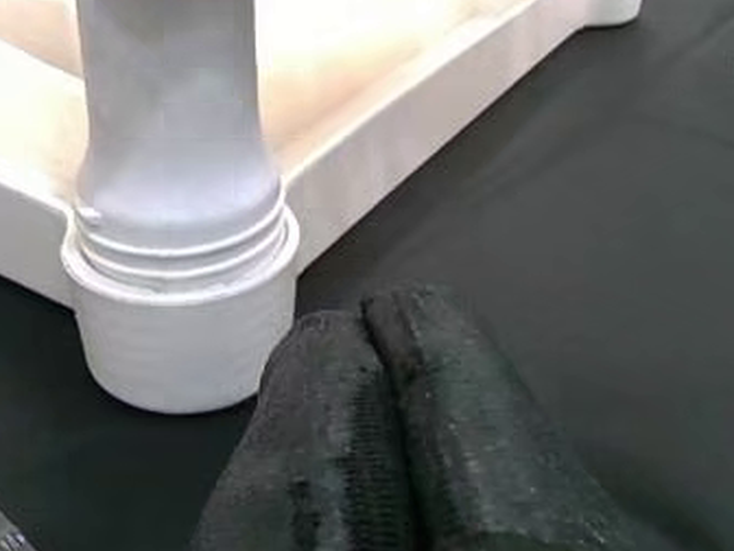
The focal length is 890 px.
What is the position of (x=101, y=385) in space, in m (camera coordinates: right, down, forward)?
(-0.068, 0.028, 0.222)

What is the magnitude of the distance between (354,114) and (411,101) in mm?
31

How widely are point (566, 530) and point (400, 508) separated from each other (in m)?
0.012

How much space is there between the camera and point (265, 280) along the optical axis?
20.9cm

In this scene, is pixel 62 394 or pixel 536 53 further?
pixel 536 53

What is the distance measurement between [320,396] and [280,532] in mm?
14

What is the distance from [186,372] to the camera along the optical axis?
21.0 centimetres

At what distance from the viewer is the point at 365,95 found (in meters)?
0.294

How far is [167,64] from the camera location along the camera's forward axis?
17.8 centimetres

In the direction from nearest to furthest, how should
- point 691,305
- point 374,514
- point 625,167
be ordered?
point 374,514 < point 691,305 < point 625,167

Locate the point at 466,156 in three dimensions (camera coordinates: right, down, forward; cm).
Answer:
(3.8, -4.7, 34.7)

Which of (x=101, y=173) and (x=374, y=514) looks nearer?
(x=374, y=514)

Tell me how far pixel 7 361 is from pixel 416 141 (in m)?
0.159

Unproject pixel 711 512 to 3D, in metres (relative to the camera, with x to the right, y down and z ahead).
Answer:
(0.077, 0.054, 0.207)

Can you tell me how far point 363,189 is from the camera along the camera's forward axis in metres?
0.290

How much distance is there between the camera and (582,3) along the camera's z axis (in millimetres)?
459

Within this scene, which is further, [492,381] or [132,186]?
[132,186]

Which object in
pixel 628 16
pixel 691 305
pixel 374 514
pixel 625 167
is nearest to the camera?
pixel 374 514

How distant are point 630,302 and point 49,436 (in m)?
0.172

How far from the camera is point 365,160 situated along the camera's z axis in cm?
28.4

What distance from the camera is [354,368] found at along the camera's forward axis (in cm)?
7.7

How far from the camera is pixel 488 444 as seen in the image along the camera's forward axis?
0.222 ft

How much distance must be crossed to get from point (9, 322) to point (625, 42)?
1.147ft
